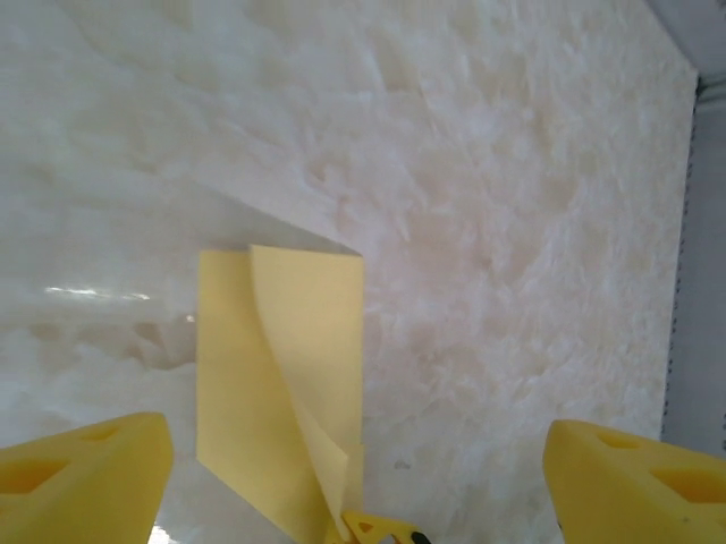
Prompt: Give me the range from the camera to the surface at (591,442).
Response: About 78 mm

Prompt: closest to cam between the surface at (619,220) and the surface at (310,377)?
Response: The surface at (310,377)

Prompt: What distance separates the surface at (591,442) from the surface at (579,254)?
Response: About 371 mm

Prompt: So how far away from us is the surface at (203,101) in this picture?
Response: About 201 mm

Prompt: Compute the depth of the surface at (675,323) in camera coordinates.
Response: About 632 mm

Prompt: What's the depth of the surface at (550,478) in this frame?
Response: About 92 mm

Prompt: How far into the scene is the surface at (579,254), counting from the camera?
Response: About 407 mm

